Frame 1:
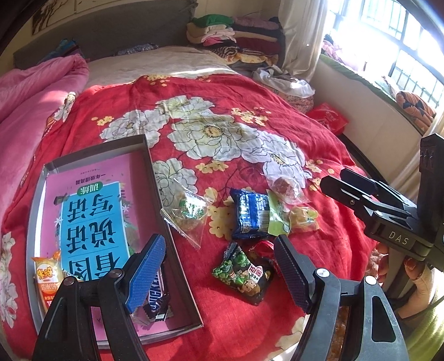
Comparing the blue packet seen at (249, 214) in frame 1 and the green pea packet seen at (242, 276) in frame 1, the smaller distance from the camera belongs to the green pea packet.
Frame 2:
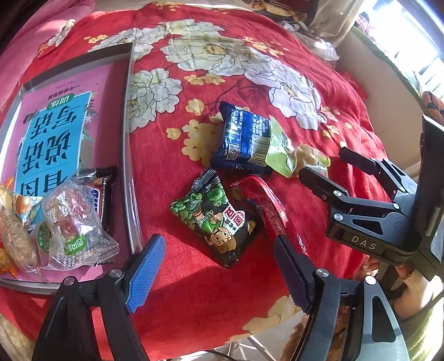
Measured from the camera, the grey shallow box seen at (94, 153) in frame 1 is 26.4 cm away.
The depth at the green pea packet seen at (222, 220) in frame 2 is 13.3 cm.
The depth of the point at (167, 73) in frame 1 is 65.0 cm.
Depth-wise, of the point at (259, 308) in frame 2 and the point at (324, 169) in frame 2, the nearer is the point at (259, 308) in frame 2.
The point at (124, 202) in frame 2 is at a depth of 10.8 cm.
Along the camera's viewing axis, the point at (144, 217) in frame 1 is 22.2 cm out.
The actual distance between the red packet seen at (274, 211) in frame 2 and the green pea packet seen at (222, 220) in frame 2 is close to 4.2 cm.
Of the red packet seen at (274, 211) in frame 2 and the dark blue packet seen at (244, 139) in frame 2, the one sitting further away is the dark blue packet.
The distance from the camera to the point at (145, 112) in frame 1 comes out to 38.6 cm.
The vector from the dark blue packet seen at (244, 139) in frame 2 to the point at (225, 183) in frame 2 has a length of 4.5 cm.
